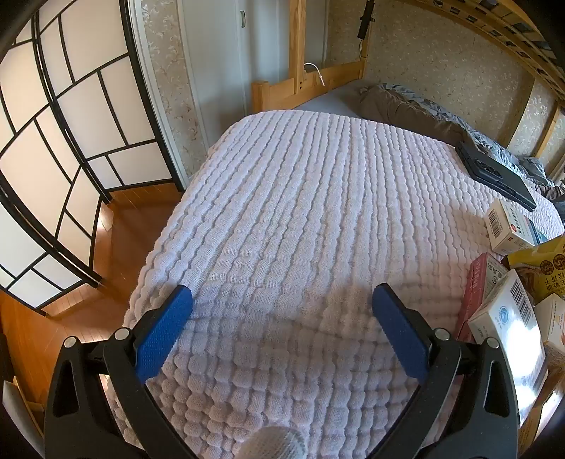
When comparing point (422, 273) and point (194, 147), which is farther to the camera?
point (194, 147)

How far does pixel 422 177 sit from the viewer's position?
0.511ft

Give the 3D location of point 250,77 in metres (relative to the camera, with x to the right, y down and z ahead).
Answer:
(-0.205, -1.055, 1.215)

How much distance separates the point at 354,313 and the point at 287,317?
3.4 cm

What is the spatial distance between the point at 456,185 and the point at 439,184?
0.085ft

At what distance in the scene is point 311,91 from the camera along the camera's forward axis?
1.057 metres

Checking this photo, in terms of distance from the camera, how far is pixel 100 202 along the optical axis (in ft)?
3.972

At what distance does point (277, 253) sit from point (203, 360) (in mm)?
70

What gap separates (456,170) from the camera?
168 millimetres

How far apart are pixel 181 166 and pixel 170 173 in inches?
3.72

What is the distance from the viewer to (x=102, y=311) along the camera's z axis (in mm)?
847

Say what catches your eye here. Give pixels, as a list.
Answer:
- dark flat case [494, 173]
- folding screen [53, 141]

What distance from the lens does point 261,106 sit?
0.837 metres

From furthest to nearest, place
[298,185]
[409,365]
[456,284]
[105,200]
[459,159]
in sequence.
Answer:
[105,200] → [459,159] → [298,185] → [456,284] → [409,365]

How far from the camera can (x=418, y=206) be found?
138mm

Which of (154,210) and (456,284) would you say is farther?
(154,210)

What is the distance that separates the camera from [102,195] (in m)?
1.202

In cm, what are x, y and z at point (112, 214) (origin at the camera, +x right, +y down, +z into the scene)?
(-122.2, -11.8, 123.1)
